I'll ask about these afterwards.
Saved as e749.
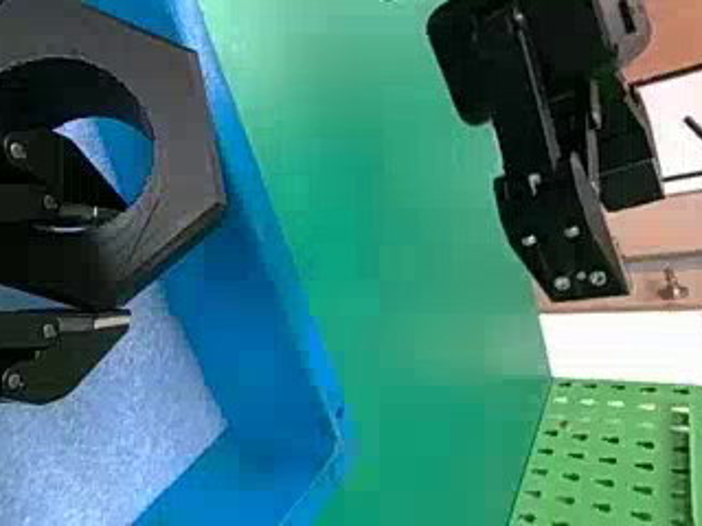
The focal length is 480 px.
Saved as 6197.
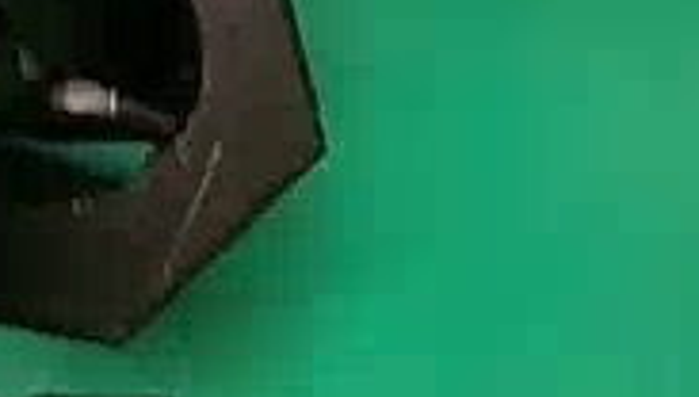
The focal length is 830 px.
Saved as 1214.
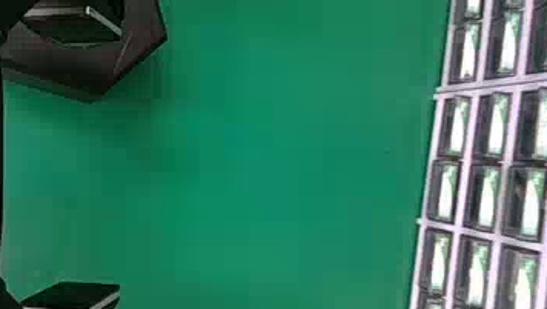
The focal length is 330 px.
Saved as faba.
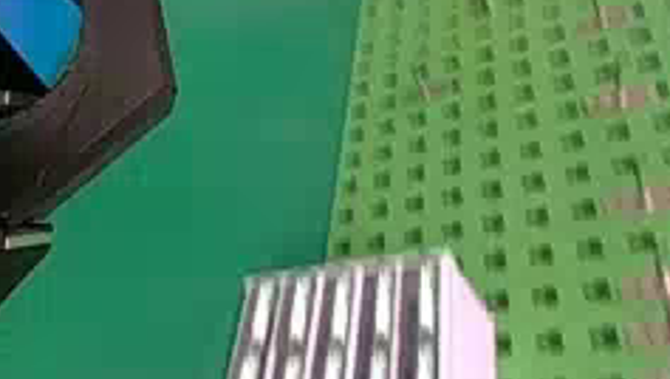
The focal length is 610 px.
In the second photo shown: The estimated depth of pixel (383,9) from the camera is twenty-six centimetres.
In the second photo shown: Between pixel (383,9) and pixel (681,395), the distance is sixteen centimetres.
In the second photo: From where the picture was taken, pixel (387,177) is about twenty-five centimetres away.
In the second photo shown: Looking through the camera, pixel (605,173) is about twenty-six centimetres away.
